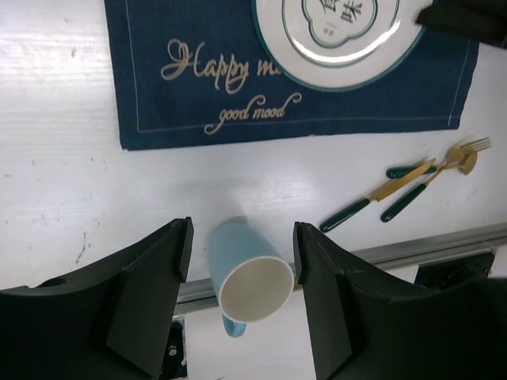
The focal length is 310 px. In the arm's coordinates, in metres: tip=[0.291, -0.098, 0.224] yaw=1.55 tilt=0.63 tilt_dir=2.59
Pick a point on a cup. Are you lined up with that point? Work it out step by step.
Cup: pixel (252, 279)
Spot straight below the gripper: (181, 145)
Error right in the image ≈ 0.063 m
Error up in the image ≈ -0.148 m
Image right, in the arm's axes = (cos(yaw), sin(yaw)) = (cos(1.55), sin(1.55)) = (0.021, 1.000)
Image up, in the arm's axes = (-sin(yaw), cos(yaw)) = (-1.000, 0.021)
Move = error right · image right + error up · image up = 0.063 · (0.021, 1.000) + (-0.148) · (-1.000, 0.021) = (0.149, 0.060) m
Target = tip + move = (0.291, -0.098) + (0.149, 0.060) = (0.440, -0.038) m
Length of the move = √(0.149² + 0.060²) = 0.161 m
Lined up (within 0.02 m)? 0.161 ≥ 0.02, so no
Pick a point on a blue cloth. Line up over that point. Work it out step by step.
Blue cloth: pixel (168, 100)
Spot straight below the gripper: (181, 145)
Error right in the image ≈ -0.010 m
Error up in the image ≈ 0.047 m
Image right, in the arm's axes = (cos(yaw), sin(yaw)) = (cos(1.55), sin(1.55)) = (0.021, 1.000)
Image up, in the arm's axes = (-sin(yaw), cos(yaw)) = (-1.000, 0.021)
Move = error right · image right + error up · image up = -0.010 · (0.021, 1.000) + 0.047 · (-1.000, 0.021) = (-0.047, -0.009) m
Target = tip + move = (0.291, -0.098) + (-0.047, -0.009) = (0.244, -0.107) m
Length of the move = √((-0.047)² + (-0.009)²) = 0.048 m
Already lined up (within 0.02 m)? 0.048 ≥ 0.02, so no
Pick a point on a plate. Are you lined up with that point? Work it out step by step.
Plate: pixel (333, 45)
Spot straight below the gripper: (181, 145)
Error right in the image ≈ 0.175 m
Error up in the image ≈ 0.106 m
Image right, in the arm's axes = (cos(yaw), sin(yaw)) = (cos(1.55), sin(1.55)) = (0.021, 1.000)
Image up, in the arm's axes = (-sin(yaw), cos(yaw)) = (-1.000, 0.021)
Move = error right · image right + error up · image up = 0.175 · (0.021, 1.000) + 0.106 · (-1.000, 0.021) = (-0.102, 0.177) m
Target = tip + move = (0.291, -0.098) + (-0.102, 0.177) = (0.189, 0.079) m
Length of the move = √((-0.102)² + 0.177²) = 0.204 m
Lined up (within 0.02 m)? 0.204 ≥ 0.02, so no
